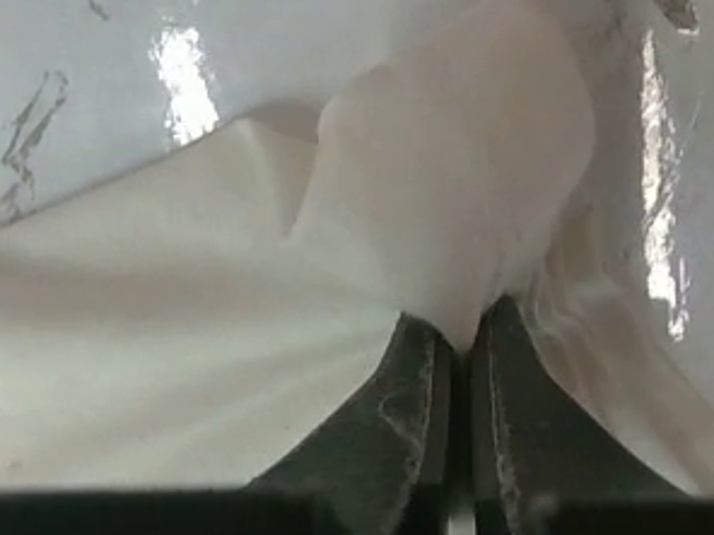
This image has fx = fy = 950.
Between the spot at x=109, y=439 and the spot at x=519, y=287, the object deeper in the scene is the spot at x=109, y=439.
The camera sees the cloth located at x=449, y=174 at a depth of 5 inches.
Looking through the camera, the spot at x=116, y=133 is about 6 inches away.
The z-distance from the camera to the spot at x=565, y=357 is 6 inches.
